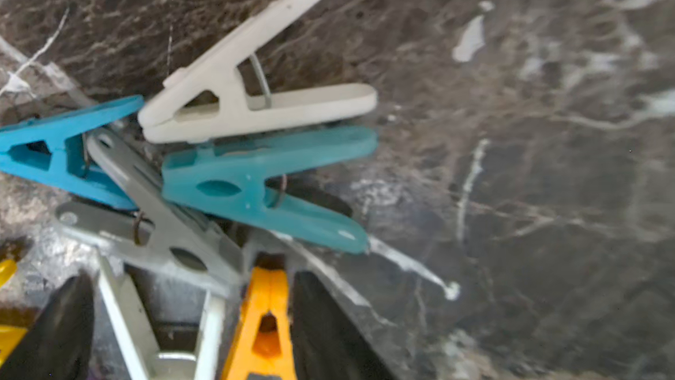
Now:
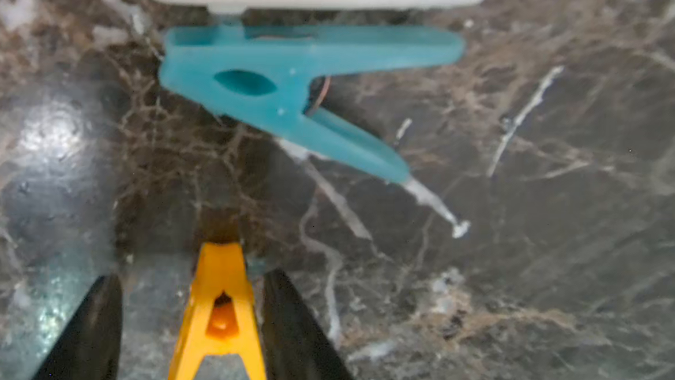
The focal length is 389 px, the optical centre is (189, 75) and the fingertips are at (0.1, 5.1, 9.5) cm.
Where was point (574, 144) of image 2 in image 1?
[531, 203]
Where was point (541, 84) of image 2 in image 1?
[475, 155]
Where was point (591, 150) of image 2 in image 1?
[550, 206]
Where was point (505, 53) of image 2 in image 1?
[432, 135]
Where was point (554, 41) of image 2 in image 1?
[472, 120]
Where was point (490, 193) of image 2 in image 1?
[467, 255]
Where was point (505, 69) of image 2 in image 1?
[437, 147]
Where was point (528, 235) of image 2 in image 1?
[524, 293]
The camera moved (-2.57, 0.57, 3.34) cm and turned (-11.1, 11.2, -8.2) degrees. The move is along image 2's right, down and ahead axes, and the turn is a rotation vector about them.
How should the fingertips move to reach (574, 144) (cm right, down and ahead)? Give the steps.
In image 1: (531, 203)
Lens distortion: small
Corrected for the turn = (531, 203) rotated by (11.1, -11.2, 8.2) degrees = (390, 147)
Parallax in x = 390 - 574 = -184 px
Pixels from centre = 390 - 189 = 201 px
Depth = (focal length * move right - pixels from centre * move ahead) / parallax = (389 * (-2.57) - 201 * 3.34) / (-184) = (-999.73 - 671.34) / (-184) = -1671.07 / (-184) = 9.1 cm
Right of the camera = (x - centre x) * depth / focal length = (574 - 189) * 9.1 / 389 = 9.0 cm
Down from the camera = (y - centre y) * depth / focal length = (144 - 75) * 9.1 / 389 = 1.6 cm
Offset = (right, down, depth) - fingertips = (9.0, 1.6, 9.1) - (0.1, 5.1, 9.5) = (8.9, -3.5, -0.4) cm
Between the fingers? no
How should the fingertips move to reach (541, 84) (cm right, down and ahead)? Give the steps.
In image 1: (475, 155)
Lens distortion: small
Corrected for the turn = (475, 155) rotated by (11.1, -11.2, 8.2) degrees = (359, 104)
Parallax in x = 359 - 541 = -182 px
Pixels from centre = 359 - 189 = 170 px
Depth = (focal length * move right - pixels from centre * move ahead) / parallax = (389 * (-2.57) - 170 * 3.34) / (-182) = (-999.73 - 567.8) / (-182) = -1567.53 / (-182) = 8.6 cm
Right of the camera = (x - centre x) * depth / focal length = (541 - 189) * 8.6 / 389 = 7.8 cm
Down from the camera = (y - centre y) * depth / focal length = (84 - 75) * 8.6 / 389 = 0.2 cm
Offset = (right, down, depth) - fingertips = (7.8, 0.2, 8.6) - (0.1, 5.1, 9.5) = (7.7, -4.9, -0.9) cm
Between the fingers? no
